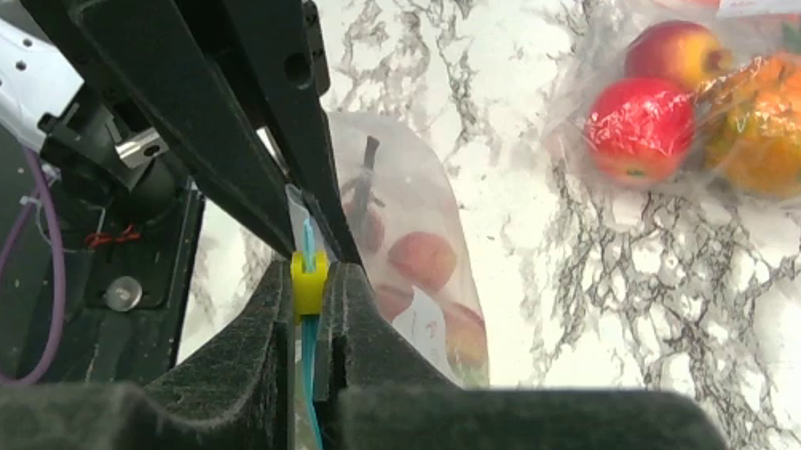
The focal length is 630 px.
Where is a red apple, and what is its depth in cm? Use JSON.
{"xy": [677, 50], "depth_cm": 48.1}
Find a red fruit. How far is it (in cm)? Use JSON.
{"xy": [640, 120], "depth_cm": 45.3}
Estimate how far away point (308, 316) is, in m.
0.118
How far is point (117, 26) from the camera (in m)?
0.140
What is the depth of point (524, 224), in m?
0.503
